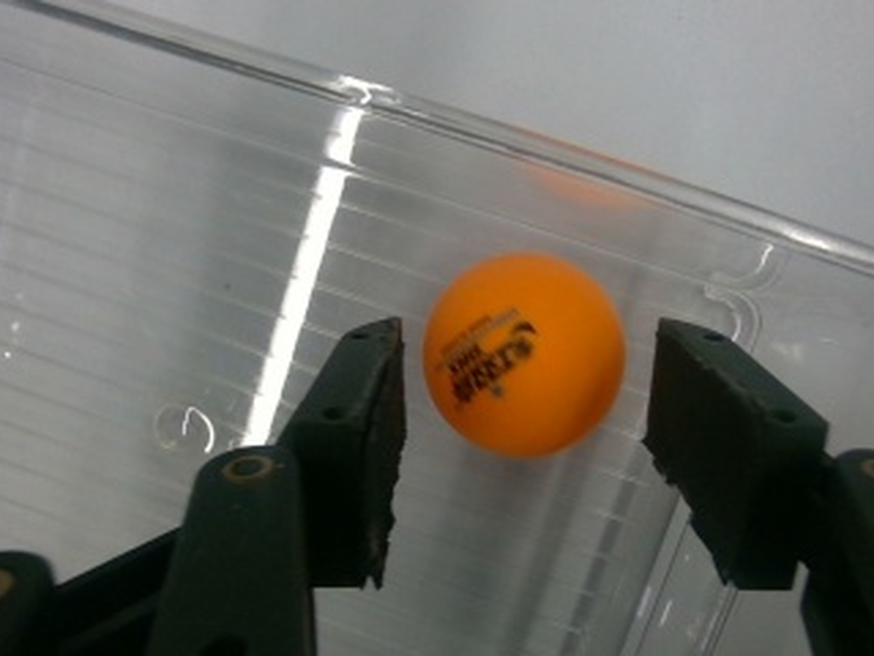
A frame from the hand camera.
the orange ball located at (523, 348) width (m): 0.03
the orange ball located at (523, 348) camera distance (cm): 9
